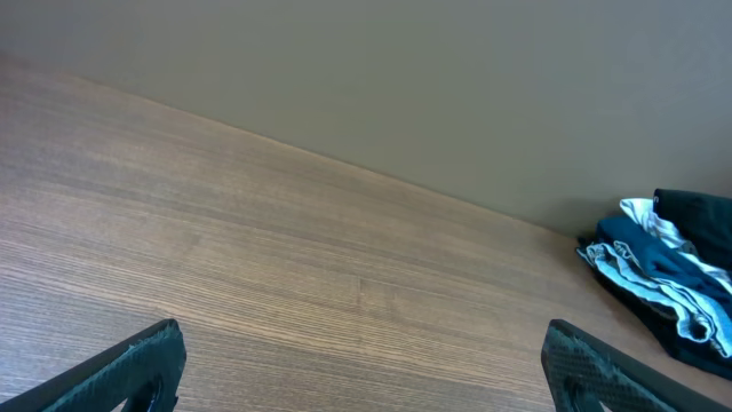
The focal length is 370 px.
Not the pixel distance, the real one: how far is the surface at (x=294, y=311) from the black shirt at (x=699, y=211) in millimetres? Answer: 591 millimetres.
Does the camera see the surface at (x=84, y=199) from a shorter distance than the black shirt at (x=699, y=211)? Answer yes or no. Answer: Yes.
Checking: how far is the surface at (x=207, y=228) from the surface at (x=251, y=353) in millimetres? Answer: 148 millimetres.
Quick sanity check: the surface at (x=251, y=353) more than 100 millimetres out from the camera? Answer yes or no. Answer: Yes.
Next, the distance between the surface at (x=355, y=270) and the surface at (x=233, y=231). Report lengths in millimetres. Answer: 132 millimetres.
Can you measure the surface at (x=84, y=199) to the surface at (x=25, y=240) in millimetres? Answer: 67 millimetres.
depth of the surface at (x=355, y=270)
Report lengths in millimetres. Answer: 400 millimetres.
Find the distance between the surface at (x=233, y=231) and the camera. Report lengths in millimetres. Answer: 381 millimetres.
